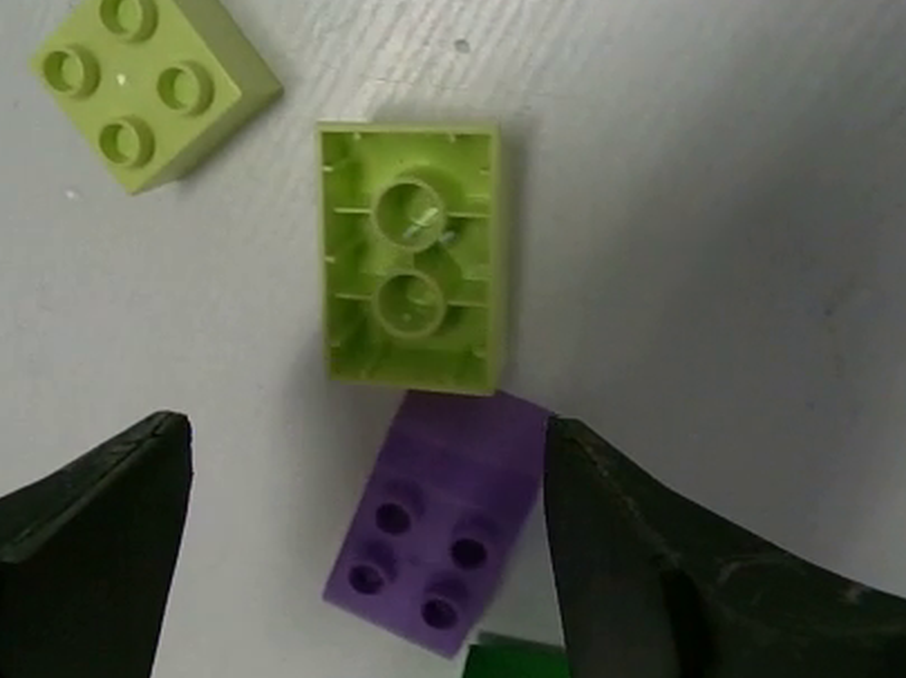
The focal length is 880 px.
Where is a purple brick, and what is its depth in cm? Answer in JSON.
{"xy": [453, 484], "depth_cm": 17.1}
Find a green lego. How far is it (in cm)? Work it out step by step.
Location: (151, 68)
Endpoints: (76, 127), (224, 11)
Size in pixels = sqrt((224 - 76)^2 + (127 - 11)^2) = 188 px
Actual size ≈ 3.5 cm
Distance from the camera = focal length * actual size / size in pixels = 880 * 3.5 / 188 = 16.4 cm
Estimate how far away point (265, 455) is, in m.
0.201
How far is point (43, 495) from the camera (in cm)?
10.4
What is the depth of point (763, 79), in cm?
15.0
